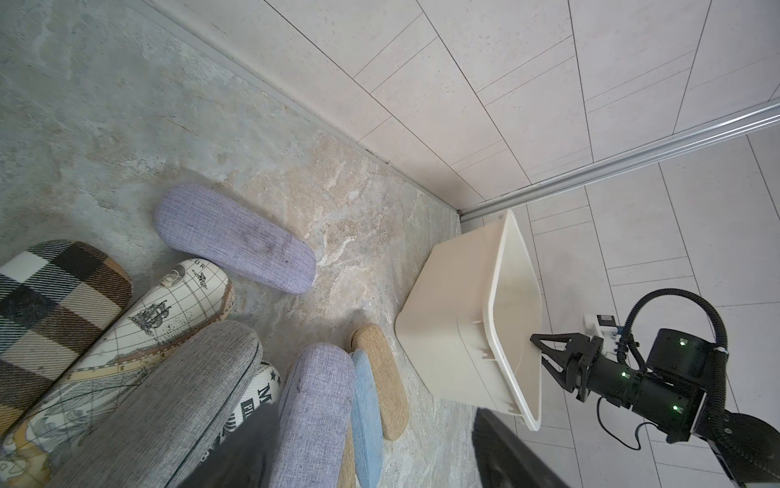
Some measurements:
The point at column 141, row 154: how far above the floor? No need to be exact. 0.00 meters
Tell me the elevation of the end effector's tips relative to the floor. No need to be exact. 0.22 meters
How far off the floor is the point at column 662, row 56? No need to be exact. 0.41 meters
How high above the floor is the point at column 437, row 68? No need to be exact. 0.17 meters
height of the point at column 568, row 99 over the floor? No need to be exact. 0.30 meters
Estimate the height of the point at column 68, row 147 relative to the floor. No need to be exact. 0.00 meters
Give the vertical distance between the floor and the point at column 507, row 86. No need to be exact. 0.23 meters
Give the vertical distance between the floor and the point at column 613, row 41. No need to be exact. 0.36 meters
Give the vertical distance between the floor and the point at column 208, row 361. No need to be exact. 0.08 meters
